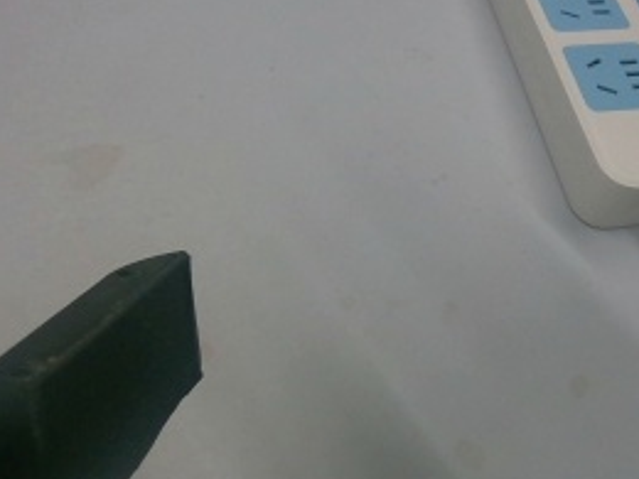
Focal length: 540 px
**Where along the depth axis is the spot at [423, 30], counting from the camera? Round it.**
Depth: 0.24m.

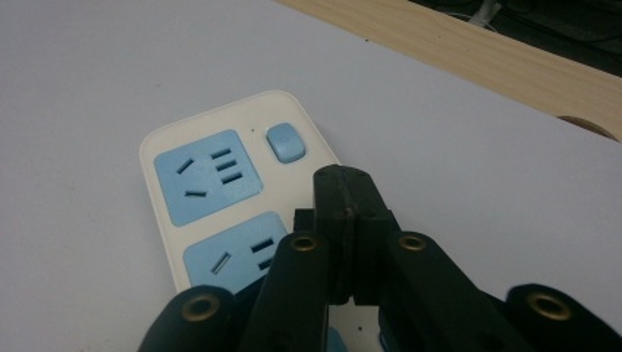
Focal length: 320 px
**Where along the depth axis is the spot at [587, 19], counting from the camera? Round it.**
Depth: 1.40m.

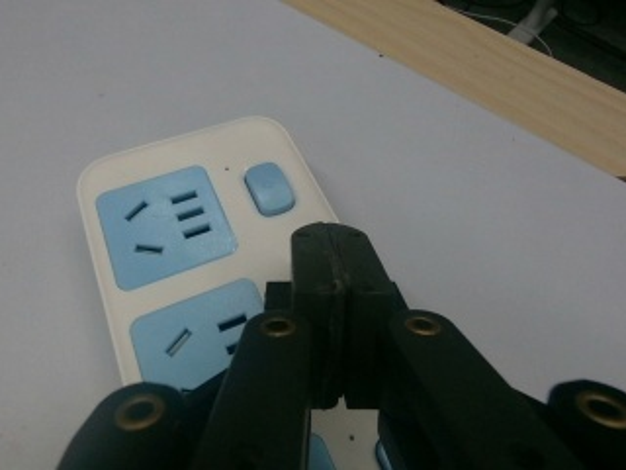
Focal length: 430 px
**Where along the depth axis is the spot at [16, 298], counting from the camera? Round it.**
Depth: 0.13m.

